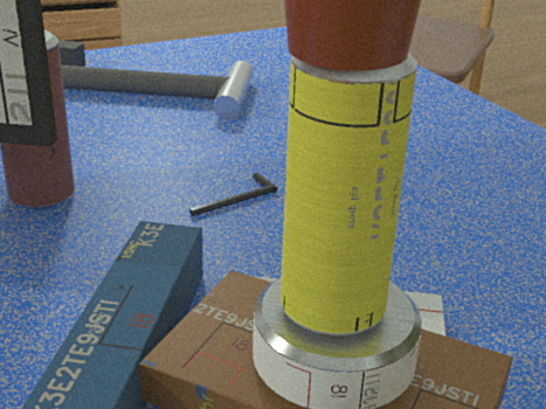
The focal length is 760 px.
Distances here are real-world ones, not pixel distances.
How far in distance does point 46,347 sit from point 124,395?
10.6cm

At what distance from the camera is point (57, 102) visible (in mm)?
580

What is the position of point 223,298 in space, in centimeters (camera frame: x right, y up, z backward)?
(-2.9, -5.5, -44.8)

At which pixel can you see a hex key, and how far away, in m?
[237, 198], 0.628 m

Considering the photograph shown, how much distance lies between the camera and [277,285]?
40.1cm

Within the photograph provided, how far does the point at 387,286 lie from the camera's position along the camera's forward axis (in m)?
0.366

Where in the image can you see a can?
(343, 193)

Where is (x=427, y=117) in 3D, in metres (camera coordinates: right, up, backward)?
(0.163, 0.092, -0.804)

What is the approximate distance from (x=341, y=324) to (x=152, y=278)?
0.149 m

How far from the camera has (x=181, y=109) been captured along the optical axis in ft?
2.633

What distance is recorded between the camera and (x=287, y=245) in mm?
357

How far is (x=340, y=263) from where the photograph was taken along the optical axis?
0.341 meters

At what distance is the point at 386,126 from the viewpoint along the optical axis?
0.312 meters

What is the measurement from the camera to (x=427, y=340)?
16.54 inches

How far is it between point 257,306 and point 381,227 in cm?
8.6
